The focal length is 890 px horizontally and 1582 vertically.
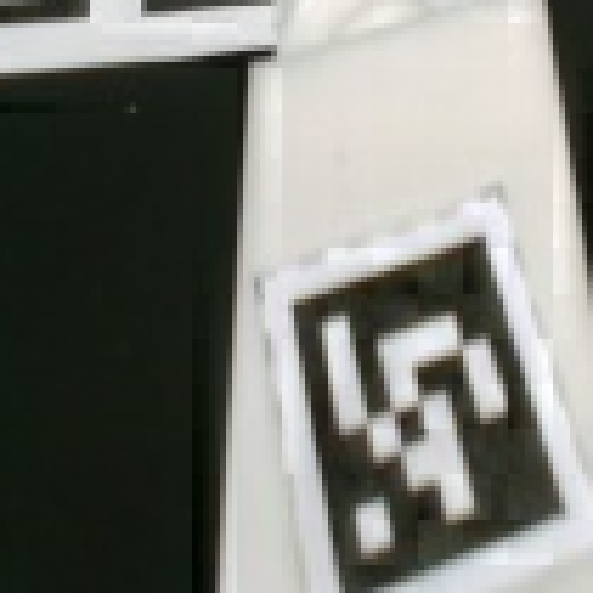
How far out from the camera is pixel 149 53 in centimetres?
23.3

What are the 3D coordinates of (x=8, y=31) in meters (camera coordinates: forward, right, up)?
(0.236, -0.073, 0.038)

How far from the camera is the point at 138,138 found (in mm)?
221

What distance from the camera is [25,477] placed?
182 mm

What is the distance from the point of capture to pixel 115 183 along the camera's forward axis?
0.21 m

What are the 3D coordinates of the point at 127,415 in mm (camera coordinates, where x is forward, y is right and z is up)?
(188, -35, -14)

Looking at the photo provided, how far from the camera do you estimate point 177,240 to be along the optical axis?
208 mm

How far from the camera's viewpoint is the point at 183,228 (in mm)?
209

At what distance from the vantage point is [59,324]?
0.648ft

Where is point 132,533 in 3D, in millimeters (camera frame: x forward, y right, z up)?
(177, -32, -26)

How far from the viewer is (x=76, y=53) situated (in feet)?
0.76

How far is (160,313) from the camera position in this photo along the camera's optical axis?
0.20 m
